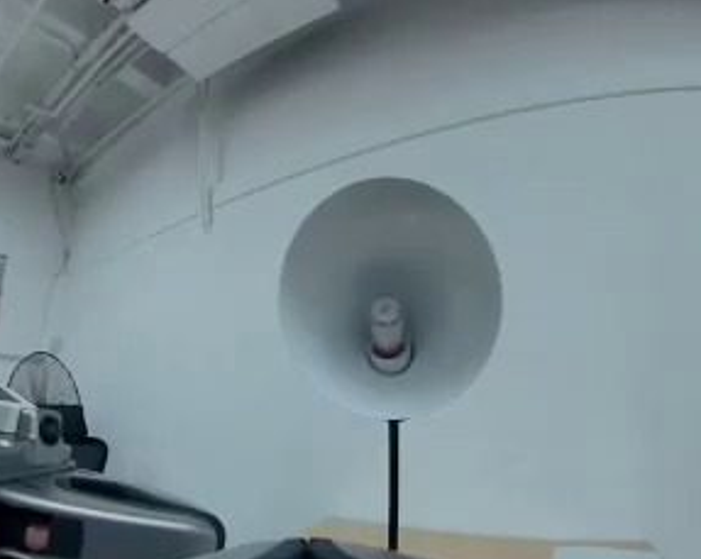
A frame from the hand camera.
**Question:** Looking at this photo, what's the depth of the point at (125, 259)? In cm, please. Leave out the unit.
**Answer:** 207.2

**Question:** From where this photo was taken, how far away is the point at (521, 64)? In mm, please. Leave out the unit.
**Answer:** 1286

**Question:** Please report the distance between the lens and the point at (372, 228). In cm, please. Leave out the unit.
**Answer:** 24.9

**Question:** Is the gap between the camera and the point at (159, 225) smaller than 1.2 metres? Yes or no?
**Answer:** no

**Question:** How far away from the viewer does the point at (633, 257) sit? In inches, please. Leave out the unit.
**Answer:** 37.8

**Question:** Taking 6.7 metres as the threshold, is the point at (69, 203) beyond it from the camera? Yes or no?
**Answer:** no

